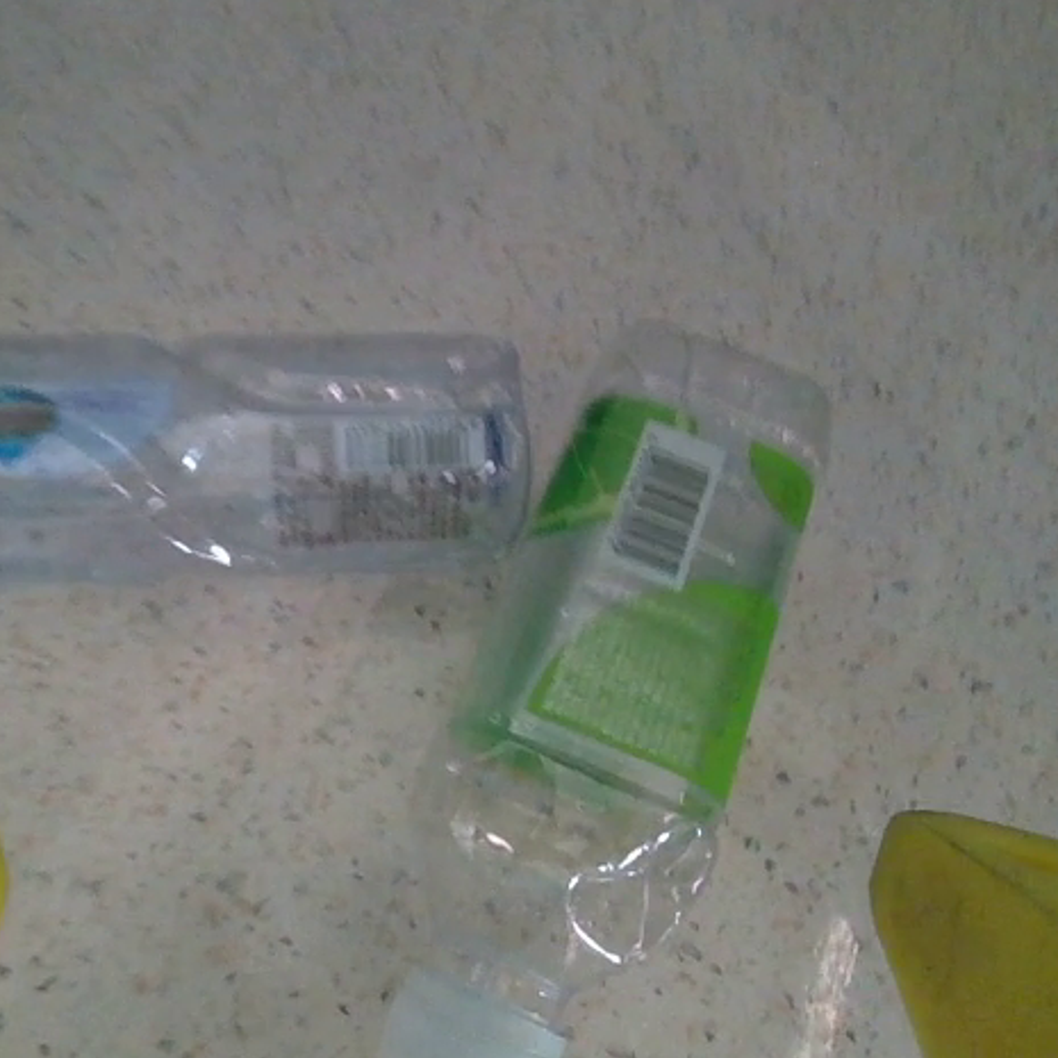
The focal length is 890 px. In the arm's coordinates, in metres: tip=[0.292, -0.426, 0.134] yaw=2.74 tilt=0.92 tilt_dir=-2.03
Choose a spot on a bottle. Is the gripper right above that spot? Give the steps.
Bottle: pixel (583, 767)
Where the gripper would land: (397, 902)
Offset right in the image ≈ 0.030 m
Offset up in the image ≈ 0.019 m
Image right, in the arm's axes = (cos(yaw), sin(yaw)) = (cos(2.74), sin(2.74)) = (-0.920, 0.391)
Image up, in the arm's axes = (-sin(yaw), cos(yaw)) = (-0.391, -0.920)
Move = offset right * image right + offset up * image up = 0.030 * (-0.920, 0.391) + 0.019 * (-0.391, -0.920) = (-0.035, -0.006) m
New position = tip + move = (0.292, -0.426) + (-0.035, -0.006) = (0.257, -0.432) m
Length of the move = sqrt((-0.035)^2 + (-0.006)^2) = 0.036 m
Lined up (within 0.02 m)? 0.036 >= 0.02, so no
